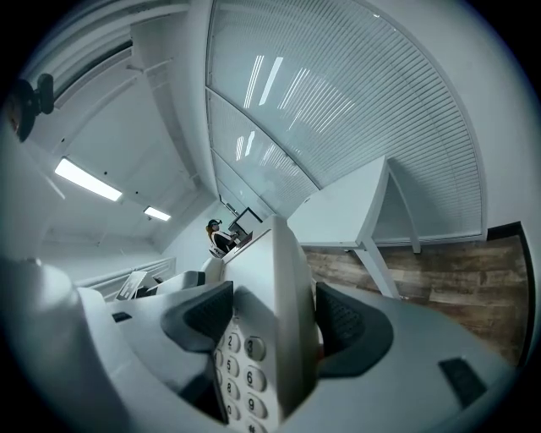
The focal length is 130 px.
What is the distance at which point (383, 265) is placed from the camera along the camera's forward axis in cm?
34.1

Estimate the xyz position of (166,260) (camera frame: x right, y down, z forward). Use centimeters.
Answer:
(-366.4, 153.5, 354.8)

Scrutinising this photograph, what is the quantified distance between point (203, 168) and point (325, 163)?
3.405 m

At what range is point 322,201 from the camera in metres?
0.783

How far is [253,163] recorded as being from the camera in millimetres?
1514

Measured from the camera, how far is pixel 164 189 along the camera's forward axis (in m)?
3.205

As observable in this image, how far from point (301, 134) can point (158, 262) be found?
4712 mm

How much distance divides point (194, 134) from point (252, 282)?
2.804 m

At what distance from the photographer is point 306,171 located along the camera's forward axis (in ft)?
3.465

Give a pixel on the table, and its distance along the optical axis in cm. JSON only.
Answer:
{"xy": [348, 205], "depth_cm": 47.9}

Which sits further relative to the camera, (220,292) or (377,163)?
(377,163)

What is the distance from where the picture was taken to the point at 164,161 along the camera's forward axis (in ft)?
8.072

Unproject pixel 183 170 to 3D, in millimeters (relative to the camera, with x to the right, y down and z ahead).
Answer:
(-2723, -1417, 3328)

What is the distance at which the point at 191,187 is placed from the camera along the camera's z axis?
4495 millimetres

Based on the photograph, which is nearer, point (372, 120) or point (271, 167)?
point (372, 120)

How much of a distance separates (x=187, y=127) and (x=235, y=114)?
1.744 m

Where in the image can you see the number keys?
(232,366)

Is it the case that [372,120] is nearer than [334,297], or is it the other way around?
[334,297]

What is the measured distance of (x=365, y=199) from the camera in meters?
0.408
